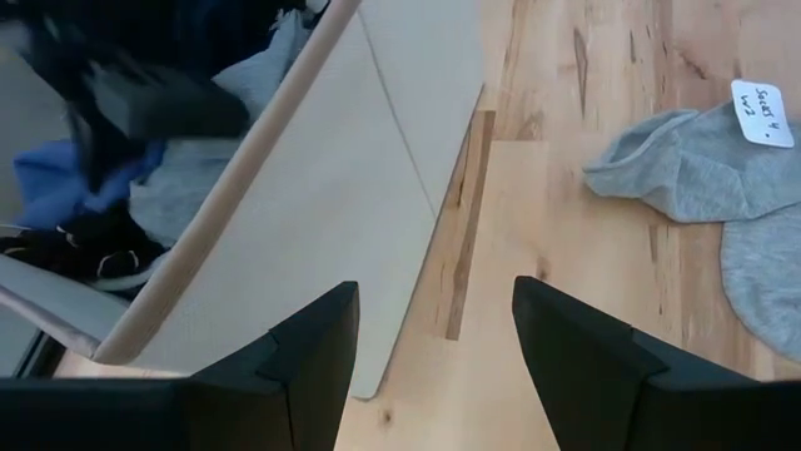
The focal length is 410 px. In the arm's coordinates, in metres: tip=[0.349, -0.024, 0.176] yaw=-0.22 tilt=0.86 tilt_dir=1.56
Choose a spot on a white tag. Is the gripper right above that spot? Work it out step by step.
White tag: at (755, 95)
Going straight down, the gripper lands at: (487, 385)
Offset right in the image ≈ 0.200 m
Offset up in the image ≈ 0.175 m
Image right, in the arm's axes = (cos(yaw), sin(yaw)) = (cos(-0.22), sin(-0.22)) = (0.976, -0.218)
Image up, in the arm's axes = (-sin(yaw), cos(yaw)) = (0.218, 0.976)
Move = offset right × image right + offset up × image up = 0.200 × (0.976, -0.218) + 0.175 × (0.218, 0.976) = (0.233, 0.127) m
New position = tip + move = (0.349, -0.024) + (0.233, 0.127) = (0.582, 0.103) m
Distance to move = √(0.233² + 0.127²) = 0.265 m
Lined up (within 0.02 m)? 0.265 ≥ 0.02, so no
